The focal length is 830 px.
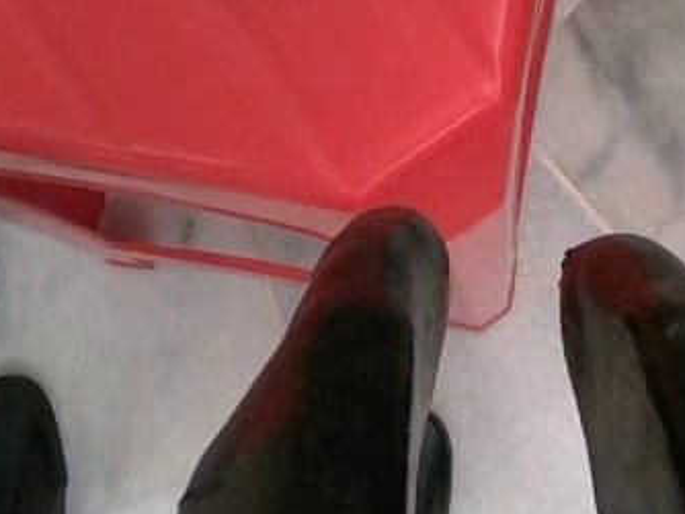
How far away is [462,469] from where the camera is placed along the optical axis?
2.133 feet

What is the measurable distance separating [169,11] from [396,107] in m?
0.072

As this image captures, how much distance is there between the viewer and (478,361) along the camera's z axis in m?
0.654

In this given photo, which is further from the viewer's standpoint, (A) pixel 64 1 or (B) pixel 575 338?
(A) pixel 64 1

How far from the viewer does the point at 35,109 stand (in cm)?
25.1

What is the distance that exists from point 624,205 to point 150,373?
0.401m

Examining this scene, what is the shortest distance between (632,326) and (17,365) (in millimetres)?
693

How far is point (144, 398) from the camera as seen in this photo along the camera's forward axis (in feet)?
2.246

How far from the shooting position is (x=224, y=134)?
0.243 m

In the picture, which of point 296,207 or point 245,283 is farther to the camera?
point 245,283

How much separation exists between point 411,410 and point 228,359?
0.620 meters

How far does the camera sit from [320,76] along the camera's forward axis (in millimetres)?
240

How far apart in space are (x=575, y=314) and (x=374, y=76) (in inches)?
6.16

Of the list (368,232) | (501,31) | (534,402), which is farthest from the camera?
(534,402)

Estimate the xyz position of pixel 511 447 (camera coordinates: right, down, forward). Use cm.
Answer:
(13.2, 14.9, 64.6)

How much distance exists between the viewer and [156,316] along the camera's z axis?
0.687 m

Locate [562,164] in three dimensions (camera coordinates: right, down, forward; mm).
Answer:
(178, -75, 656)

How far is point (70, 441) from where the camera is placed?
69.1cm

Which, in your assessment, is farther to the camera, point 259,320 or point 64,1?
point 259,320

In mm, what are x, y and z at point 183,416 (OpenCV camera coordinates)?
(-124, 125, 680)

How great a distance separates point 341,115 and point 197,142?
0.137ft

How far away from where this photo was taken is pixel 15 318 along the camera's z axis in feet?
2.302

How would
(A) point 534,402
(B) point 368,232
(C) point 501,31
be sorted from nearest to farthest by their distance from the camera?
(B) point 368,232 < (C) point 501,31 < (A) point 534,402
